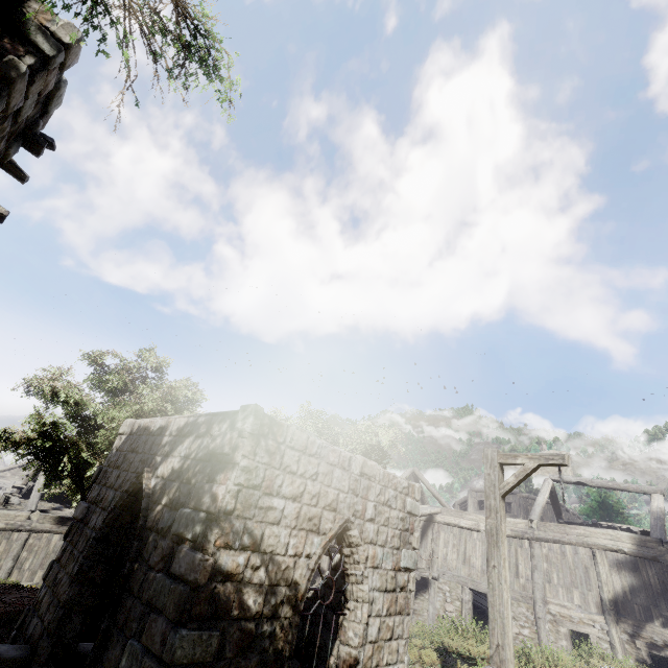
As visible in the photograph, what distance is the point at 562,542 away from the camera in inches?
584

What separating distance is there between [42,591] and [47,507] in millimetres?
18296

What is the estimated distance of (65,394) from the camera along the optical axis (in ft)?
37.4

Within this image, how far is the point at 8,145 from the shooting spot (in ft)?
17.2

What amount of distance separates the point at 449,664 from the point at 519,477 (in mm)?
6965

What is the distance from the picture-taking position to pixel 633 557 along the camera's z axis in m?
13.3

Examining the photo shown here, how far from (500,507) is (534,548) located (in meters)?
12.4

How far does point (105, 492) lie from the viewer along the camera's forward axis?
25.7 ft

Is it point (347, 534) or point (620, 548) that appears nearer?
point (347, 534)

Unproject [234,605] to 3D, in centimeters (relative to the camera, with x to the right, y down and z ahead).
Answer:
(-144, 392, 482)

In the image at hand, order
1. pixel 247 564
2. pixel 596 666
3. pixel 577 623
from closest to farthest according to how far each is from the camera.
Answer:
pixel 247 564, pixel 596 666, pixel 577 623

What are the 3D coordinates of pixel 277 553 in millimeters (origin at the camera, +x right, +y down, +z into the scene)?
(-939, 3628, 5516)

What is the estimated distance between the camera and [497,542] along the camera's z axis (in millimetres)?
6258

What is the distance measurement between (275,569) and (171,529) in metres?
1.78

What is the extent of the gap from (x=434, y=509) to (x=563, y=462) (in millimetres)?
14329

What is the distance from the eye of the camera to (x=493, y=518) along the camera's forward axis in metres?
6.50

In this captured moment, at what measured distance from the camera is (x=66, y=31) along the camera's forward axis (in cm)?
457

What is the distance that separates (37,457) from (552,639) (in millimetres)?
20779

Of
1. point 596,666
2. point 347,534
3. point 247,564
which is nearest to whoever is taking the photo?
point 247,564

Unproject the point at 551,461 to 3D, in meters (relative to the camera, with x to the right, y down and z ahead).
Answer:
(4.08, 2.40, 6.26)

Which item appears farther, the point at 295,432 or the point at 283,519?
the point at 295,432

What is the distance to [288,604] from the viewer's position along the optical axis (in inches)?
216

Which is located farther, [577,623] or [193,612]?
[577,623]
